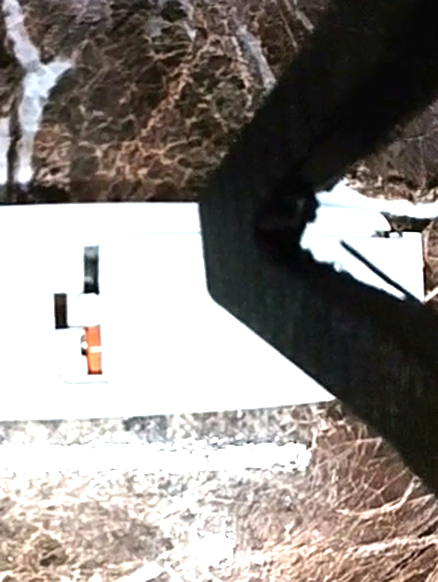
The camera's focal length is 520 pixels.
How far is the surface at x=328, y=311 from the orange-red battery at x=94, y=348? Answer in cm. Around 4.8 centimetres.
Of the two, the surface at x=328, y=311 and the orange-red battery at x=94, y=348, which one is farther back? The orange-red battery at x=94, y=348.
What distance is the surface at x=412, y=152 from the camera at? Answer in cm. Around 11.9 centimetres.
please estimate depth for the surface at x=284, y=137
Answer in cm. Around 4.8 centimetres.
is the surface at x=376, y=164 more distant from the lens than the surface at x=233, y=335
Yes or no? Yes.
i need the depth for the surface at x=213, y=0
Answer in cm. Around 10.8 centimetres.
